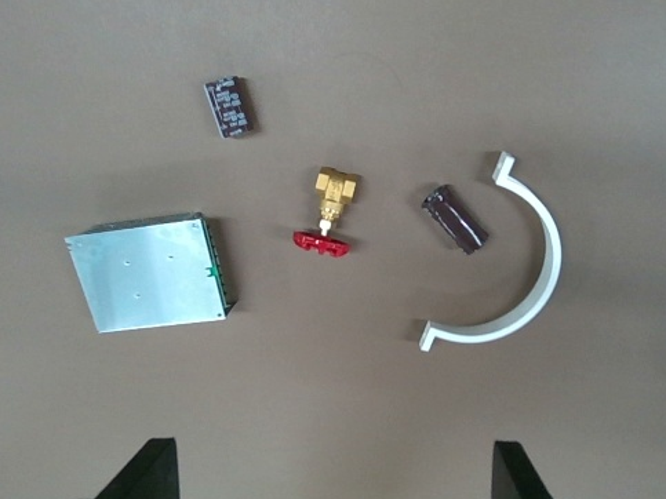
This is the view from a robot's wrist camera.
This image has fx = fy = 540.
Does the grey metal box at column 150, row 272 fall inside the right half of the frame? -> No.
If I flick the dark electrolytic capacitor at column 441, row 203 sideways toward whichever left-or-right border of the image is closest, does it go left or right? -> Right.
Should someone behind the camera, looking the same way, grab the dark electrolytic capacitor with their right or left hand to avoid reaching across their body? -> Right.
